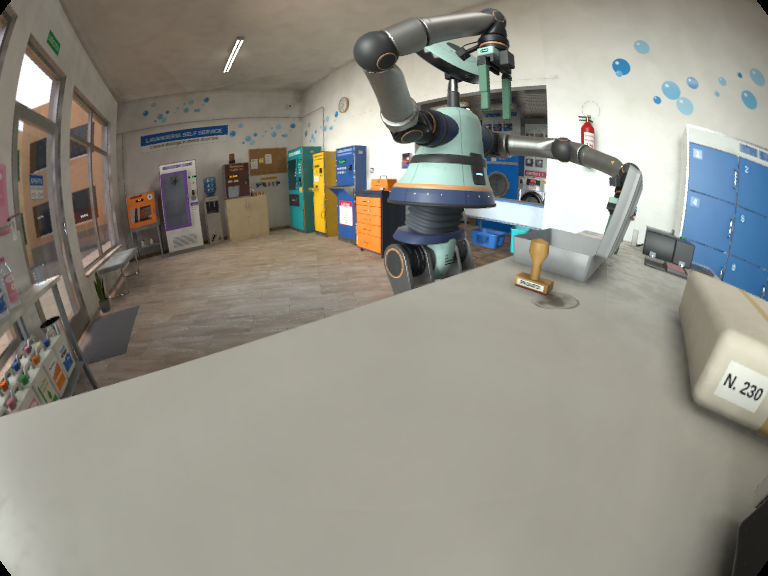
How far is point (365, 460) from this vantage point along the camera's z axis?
0.147 metres

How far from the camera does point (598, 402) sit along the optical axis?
0.559 feet

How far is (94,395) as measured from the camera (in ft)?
0.498

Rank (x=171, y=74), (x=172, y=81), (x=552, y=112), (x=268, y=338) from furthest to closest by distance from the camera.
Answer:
(x=172, y=81)
(x=171, y=74)
(x=552, y=112)
(x=268, y=338)

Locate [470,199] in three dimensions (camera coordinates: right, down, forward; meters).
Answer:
(0.257, -0.263, 0.788)

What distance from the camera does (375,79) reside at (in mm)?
454

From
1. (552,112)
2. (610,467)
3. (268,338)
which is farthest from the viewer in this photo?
(552,112)

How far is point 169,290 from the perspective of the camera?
274.9 centimetres

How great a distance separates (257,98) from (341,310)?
546.1 centimetres

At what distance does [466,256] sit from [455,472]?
106.6 centimetres

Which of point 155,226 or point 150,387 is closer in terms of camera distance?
point 150,387

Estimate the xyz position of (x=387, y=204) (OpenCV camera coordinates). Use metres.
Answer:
(0.045, -1.073, 3.541)

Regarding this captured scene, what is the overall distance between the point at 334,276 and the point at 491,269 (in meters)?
2.755

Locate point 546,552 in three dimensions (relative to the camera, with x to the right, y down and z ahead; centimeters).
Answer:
(8.0, 13.0, 7.9)

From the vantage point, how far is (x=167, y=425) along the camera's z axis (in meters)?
0.149

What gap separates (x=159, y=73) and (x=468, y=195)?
533.2cm

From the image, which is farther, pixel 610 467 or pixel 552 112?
pixel 552 112

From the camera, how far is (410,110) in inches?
23.09

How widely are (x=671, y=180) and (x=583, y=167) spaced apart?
0.820 metres

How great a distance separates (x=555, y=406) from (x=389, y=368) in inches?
5.51

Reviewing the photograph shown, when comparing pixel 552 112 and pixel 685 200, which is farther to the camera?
pixel 552 112

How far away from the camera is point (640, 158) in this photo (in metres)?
1.442

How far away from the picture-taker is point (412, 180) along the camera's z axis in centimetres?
81.9
